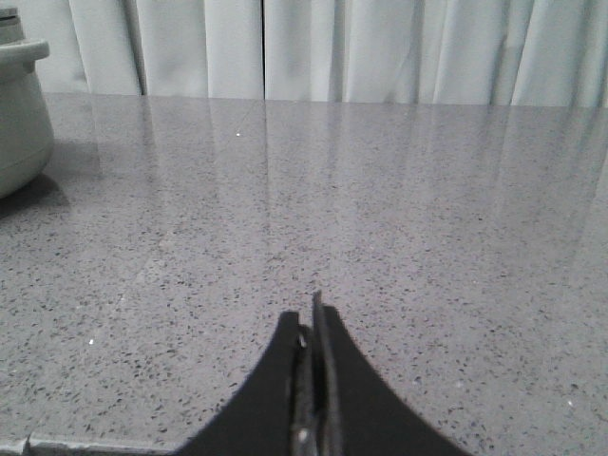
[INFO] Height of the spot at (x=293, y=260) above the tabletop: 0cm
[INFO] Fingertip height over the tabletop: 8cm
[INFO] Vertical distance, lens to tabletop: 16cm
